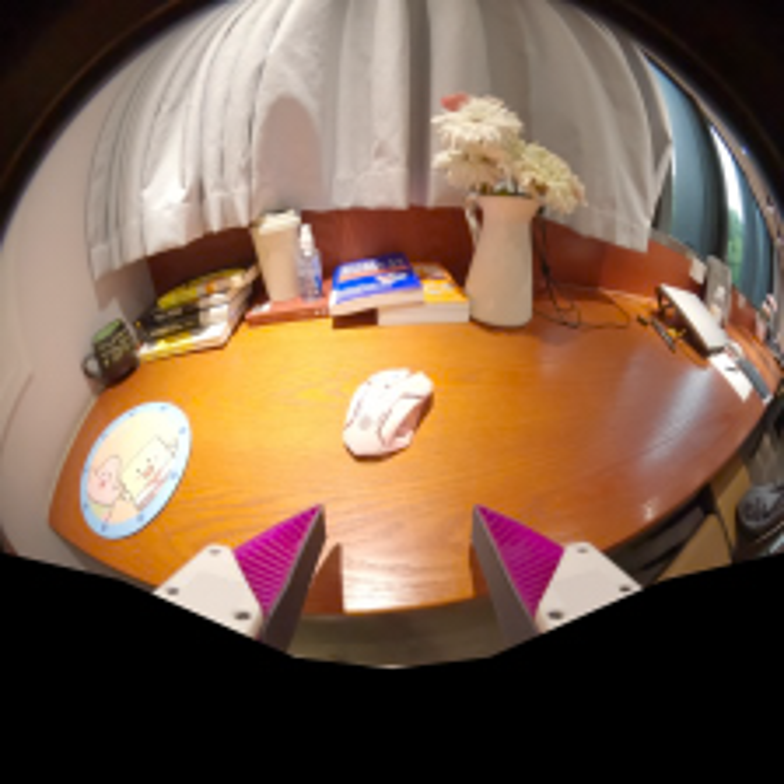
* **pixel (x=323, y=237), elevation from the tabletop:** 4.5 in
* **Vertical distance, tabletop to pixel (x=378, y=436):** 1.0 in
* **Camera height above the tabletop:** 9.1 in
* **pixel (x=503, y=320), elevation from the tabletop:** 0.7 in
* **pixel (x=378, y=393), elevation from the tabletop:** 1.5 in
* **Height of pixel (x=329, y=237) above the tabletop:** 4.4 in
